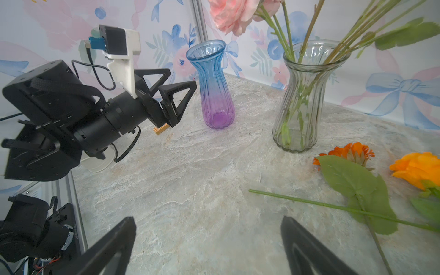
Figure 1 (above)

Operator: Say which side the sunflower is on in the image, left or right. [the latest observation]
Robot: right
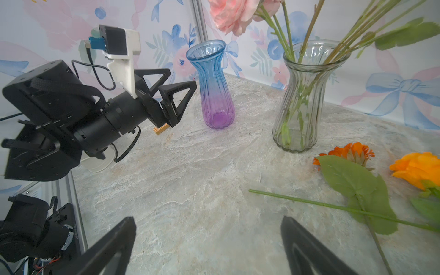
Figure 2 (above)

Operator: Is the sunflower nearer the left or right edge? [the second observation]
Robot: right
